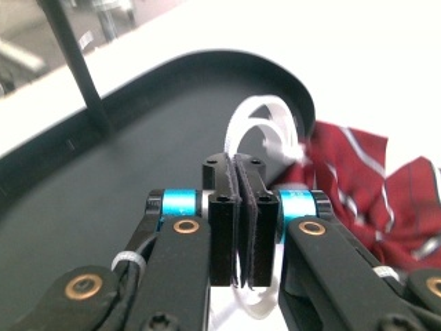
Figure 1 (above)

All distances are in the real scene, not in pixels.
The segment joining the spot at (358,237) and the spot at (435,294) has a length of 5.7 inches.
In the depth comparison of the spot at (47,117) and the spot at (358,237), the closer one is the spot at (358,237).
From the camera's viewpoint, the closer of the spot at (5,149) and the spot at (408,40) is the spot at (5,149).
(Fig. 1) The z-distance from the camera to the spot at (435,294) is 2.1 inches.
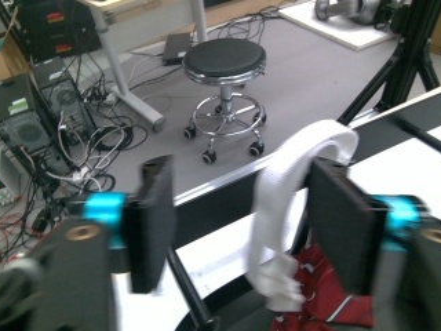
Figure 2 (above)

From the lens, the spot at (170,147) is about 57.7 inches away.
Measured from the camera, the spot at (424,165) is 14.7 inches away.
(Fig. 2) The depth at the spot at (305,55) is 79.4 inches.
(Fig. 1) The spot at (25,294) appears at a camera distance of 7.3 inches.
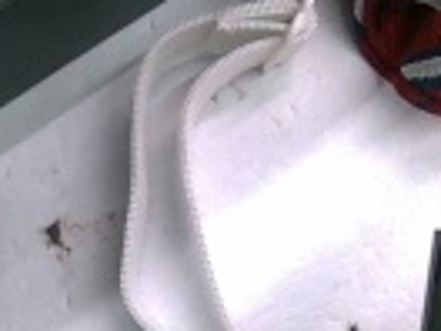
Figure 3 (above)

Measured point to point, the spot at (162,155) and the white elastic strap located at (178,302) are 1.0 inches apart.
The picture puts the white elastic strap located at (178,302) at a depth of 4.7 inches.
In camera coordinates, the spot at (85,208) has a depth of 4.9 inches.
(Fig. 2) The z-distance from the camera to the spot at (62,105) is 54.8 inches.
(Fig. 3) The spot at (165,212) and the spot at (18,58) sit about 1.4 inches from each other.
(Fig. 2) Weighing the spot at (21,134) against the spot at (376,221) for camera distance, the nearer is the spot at (376,221).
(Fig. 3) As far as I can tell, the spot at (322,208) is 5.2 inches from the camera.
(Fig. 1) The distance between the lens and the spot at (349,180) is 8.8 inches.
